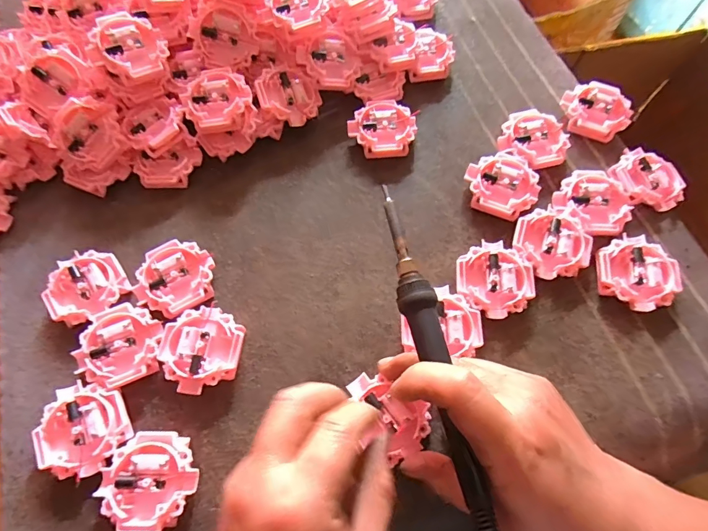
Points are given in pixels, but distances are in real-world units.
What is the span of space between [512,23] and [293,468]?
17.28 inches

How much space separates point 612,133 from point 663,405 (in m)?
0.21

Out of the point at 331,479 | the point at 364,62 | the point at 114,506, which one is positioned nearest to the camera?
the point at 331,479

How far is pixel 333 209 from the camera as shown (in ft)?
1.07

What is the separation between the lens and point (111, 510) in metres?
0.23

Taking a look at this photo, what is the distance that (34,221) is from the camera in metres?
0.33

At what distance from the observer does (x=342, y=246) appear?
0.31 m

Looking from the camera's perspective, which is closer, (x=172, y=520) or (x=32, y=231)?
(x=172, y=520)

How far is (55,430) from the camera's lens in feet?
0.83

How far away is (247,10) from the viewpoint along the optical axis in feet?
1.11

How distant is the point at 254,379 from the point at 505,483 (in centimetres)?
16.2

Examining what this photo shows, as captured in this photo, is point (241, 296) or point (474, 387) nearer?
point (474, 387)

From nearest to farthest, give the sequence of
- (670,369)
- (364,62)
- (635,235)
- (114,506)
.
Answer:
(114,506) < (670,369) < (635,235) < (364,62)

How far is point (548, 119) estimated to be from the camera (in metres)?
0.34

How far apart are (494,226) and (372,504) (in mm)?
211

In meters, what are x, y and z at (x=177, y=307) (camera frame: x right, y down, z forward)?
(-0.120, 0.029, 0.285)

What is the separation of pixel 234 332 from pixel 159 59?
0.22m

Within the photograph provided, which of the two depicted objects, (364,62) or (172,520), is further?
(364,62)

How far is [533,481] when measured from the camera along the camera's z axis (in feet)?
0.61

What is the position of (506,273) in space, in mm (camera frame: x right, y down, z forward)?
(106, 5, 289)

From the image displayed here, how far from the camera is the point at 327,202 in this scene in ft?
1.07

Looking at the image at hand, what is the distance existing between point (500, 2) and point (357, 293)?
13.52 inches

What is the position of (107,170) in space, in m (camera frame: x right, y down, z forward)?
(-0.193, -0.075, 0.327)
